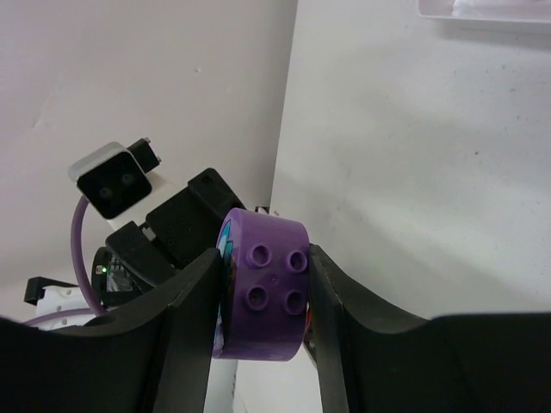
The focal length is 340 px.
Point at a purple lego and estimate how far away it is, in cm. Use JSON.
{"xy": [263, 249], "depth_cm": 13.3}
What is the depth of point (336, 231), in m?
0.464
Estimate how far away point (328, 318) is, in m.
0.082
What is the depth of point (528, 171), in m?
0.223
